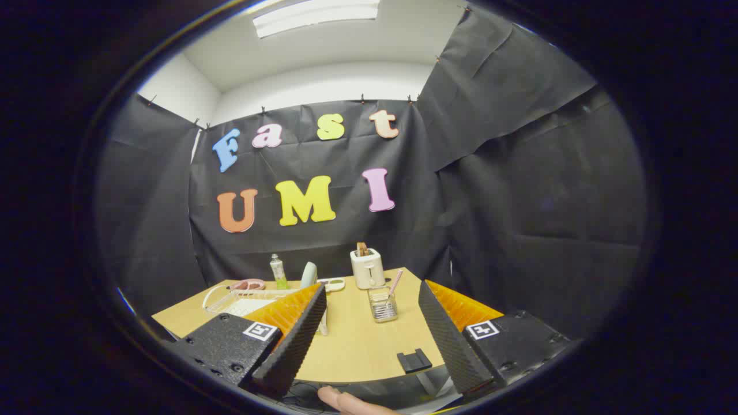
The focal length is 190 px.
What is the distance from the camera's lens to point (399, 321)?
0.439 meters

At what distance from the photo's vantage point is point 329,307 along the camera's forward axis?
0.542 m

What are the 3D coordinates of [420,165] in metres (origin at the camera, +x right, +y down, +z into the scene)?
(0.301, -0.356, 1.169)

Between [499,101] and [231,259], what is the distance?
1.717m

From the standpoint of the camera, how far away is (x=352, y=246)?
1.065 metres

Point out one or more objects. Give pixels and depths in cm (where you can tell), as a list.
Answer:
- small black block (414, 361)
- cream toaster (367, 267): 74.8 cm
- white wire dish rack (222, 300)
- wooden table (351, 339): 35.0 cm
- pale plate (309, 274)
- green bottle (278, 271): 74.1 cm

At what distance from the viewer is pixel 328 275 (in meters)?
1.019

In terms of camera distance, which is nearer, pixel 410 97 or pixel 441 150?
pixel 441 150

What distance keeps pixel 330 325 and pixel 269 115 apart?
4.920 feet

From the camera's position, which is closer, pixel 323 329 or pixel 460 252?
pixel 323 329

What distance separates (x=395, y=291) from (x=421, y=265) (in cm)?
49.8

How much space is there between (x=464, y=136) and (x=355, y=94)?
0.961m

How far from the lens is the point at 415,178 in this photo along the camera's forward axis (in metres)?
1.164

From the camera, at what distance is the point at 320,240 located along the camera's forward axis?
3.401ft

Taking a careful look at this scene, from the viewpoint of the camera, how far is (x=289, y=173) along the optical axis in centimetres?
104.3

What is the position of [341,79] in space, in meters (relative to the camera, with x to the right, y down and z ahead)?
(-0.289, -1.313, 1.181)

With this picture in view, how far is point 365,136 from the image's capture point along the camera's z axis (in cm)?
115.8

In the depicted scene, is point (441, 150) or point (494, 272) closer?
point (494, 272)
